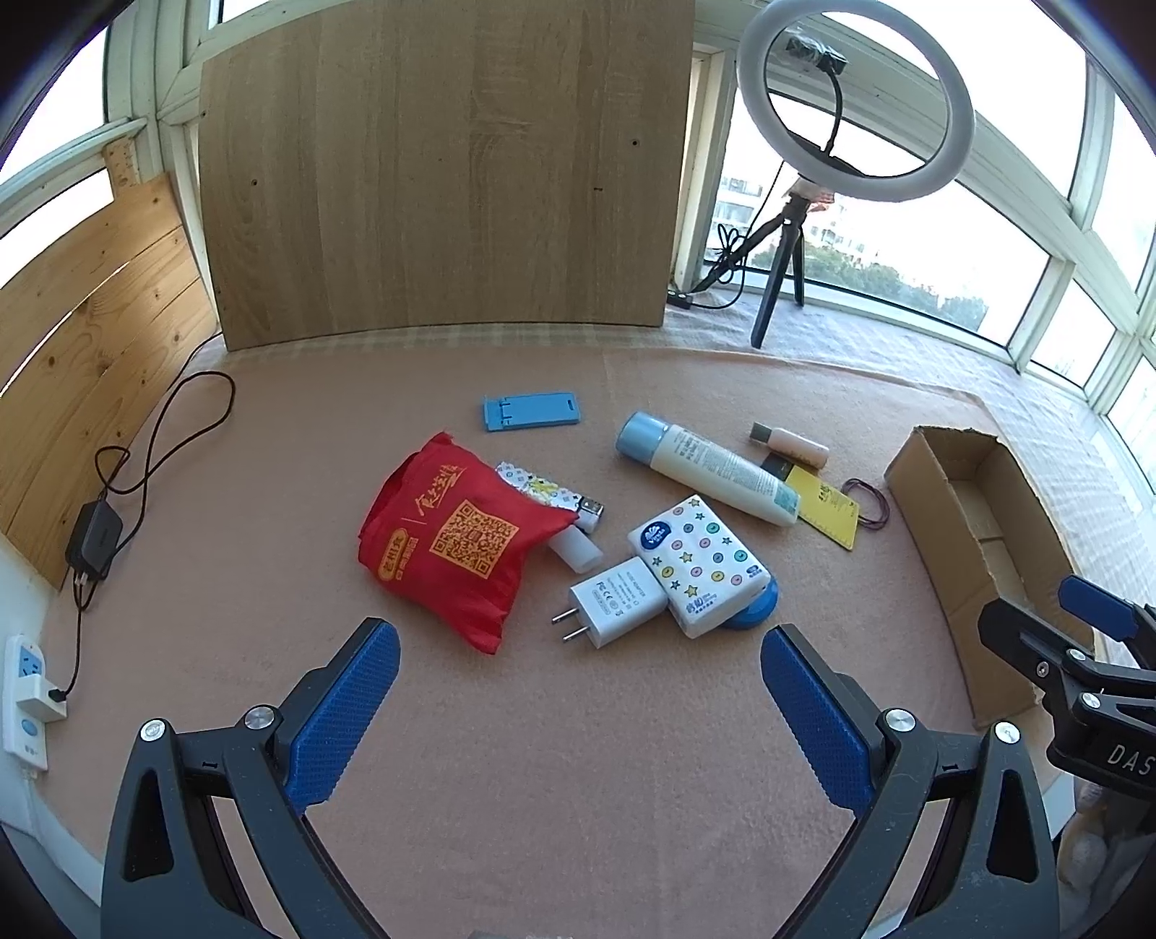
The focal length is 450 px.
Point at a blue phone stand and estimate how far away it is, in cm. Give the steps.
Position in the image: (532, 412)
Edges: (482, 415), (578, 407)
Apparent span = sqrt((578 - 482)^2 + (415 - 407)^2) = 96 px
Real span: about 8.0 cm
Depth = focal length * real span / apparent span = 450 * 8.0 / 96 = 37.5 cm
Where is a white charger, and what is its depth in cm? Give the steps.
Position in the image: (615, 602)
Edges: (591, 576), (624, 634)
Apparent span = sqrt((624 - 591)^2 + (634 - 576)^2) = 67 px
Real span: about 3.7 cm
Depth = focal length * real span / apparent span = 450 * 3.7 / 67 = 24.9 cm
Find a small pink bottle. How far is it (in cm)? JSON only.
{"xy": [792, 445], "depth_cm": 34.3}
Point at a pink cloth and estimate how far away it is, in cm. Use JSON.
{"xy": [506, 759], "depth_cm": 20.0}
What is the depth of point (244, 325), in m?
0.402
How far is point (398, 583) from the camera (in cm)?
23.3
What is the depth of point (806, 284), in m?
0.588
